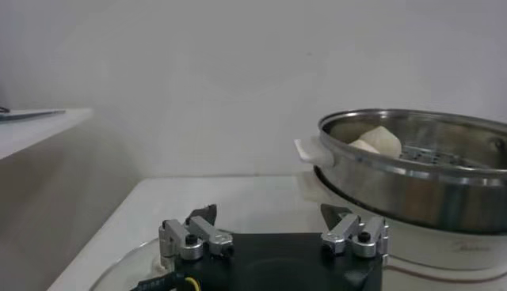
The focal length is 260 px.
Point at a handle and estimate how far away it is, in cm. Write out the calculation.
Location: (315, 155)
Endpoints: (299, 155), (329, 150)
Apparent size = sqrt((329 - 299)^2 + (155 - 150)^2) = 30 px
True size: about 4.2 cm
Distance from the camera = focal length * true size / apparent size = 260 * 4.2 / 30 = 36.4 cm
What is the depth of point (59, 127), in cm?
47.5
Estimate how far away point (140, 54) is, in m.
0.622
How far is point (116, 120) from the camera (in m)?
0.673
